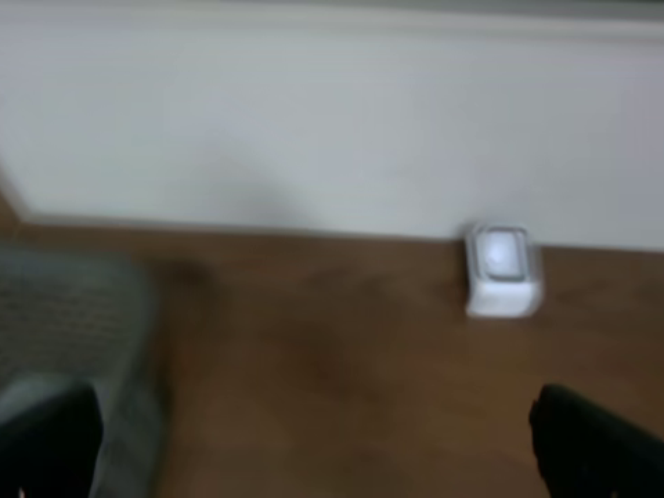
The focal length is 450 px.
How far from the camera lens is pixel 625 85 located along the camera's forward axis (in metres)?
0.553

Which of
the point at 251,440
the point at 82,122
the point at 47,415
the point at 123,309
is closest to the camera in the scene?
the point at 47,415

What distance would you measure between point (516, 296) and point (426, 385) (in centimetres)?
18.1

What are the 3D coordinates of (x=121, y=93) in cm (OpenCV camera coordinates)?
(-27.6, -20.3, 57.2)

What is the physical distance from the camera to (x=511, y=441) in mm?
580

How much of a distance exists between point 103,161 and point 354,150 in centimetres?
38.0

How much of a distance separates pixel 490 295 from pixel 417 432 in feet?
0.710

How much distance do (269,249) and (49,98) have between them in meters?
0.383

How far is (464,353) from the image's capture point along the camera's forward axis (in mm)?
654

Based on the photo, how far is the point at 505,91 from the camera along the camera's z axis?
56.0cm

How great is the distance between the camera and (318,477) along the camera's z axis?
54.4 centimetres

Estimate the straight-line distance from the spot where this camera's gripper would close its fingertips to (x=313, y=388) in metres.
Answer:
0.540

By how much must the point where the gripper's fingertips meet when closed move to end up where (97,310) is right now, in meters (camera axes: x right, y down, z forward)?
(-0.227, 0.027, 0.337)

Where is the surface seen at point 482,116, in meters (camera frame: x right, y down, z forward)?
(0.193, -0.170, 0.588)

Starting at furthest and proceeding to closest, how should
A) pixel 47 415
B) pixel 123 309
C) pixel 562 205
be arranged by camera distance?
pixel 562 205
pixel 123 309
pixel 47 415

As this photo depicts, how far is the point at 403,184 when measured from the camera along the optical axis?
0.680 meters

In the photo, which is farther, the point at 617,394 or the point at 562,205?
the point at 562,205

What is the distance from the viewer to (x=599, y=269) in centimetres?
75.8

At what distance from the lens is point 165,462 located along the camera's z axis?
0.545m

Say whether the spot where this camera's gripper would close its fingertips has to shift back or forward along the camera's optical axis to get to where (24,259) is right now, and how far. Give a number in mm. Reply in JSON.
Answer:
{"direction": "forward", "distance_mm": 316}

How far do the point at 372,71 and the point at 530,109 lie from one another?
21.1 cm

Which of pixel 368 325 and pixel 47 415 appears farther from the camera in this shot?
pixel 368 325

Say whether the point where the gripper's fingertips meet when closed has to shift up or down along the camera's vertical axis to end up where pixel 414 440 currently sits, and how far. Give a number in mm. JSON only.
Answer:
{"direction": "down", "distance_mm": 210}

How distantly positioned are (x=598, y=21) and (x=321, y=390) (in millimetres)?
539

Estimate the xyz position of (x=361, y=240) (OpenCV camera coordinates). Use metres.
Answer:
(0.050, -0.015, 0.779)

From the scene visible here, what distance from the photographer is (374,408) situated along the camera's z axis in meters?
0.598

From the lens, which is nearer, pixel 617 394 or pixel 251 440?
pixel 251 440
